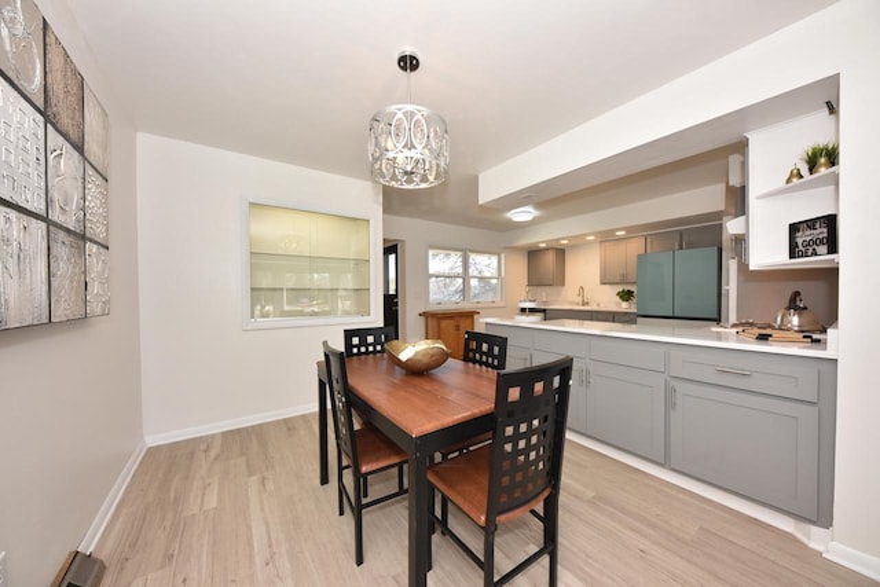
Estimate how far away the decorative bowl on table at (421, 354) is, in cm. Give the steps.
Edge pixels: (386, 352), (450, 352)
Actual size ≈ 34.6 cm
Size in pixels = 450 − 386 = 64 px
Focal length ≈ 320 px
Distance from the camera = focal length × actual size ÷ size in pixels = 320 × 34.6 ÷ 64 = 173.0 cm
